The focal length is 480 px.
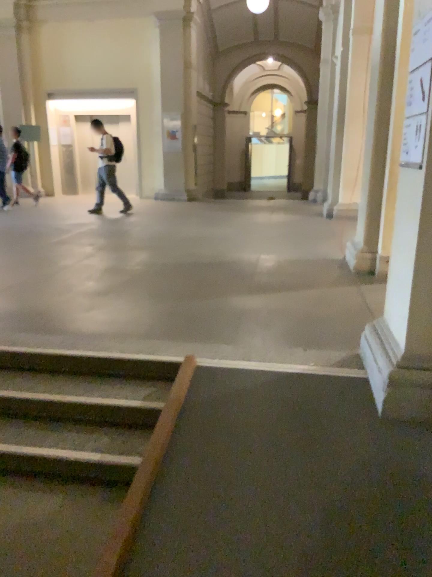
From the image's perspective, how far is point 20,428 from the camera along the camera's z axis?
2703mm

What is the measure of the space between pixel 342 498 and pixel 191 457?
653mm

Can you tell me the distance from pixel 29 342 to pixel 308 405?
189 centimetres

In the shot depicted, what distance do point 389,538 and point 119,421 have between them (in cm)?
155

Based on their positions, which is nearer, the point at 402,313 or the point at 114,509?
the point at 114,509

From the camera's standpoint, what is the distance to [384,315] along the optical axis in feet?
8.75

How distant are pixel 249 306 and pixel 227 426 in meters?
1.66

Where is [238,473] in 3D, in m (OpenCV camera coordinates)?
(0.10, 0.80, 2.03)

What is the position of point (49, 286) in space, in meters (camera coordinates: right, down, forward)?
(-1.53, 0.04, 4.44)

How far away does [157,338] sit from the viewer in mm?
3270

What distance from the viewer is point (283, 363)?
114 inches

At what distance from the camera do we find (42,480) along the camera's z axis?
8.05 ft

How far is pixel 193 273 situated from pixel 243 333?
1656 mm

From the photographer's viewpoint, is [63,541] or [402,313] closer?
[63,541]

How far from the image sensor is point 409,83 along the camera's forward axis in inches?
94.1

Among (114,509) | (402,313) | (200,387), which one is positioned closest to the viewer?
(114,509)

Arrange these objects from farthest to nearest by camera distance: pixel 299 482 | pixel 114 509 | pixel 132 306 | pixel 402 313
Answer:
pixel 132 306 → pixel 402 313 → pixel 114 509 → pixel 299 482

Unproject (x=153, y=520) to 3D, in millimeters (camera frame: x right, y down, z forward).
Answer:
(-233, 894, 1808)

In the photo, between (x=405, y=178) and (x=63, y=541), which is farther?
(x=405, y=178)

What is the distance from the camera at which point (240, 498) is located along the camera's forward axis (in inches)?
74.8

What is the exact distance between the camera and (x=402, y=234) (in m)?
2.48

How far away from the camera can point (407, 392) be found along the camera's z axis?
2326 millimetres

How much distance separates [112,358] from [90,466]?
691 millimetres
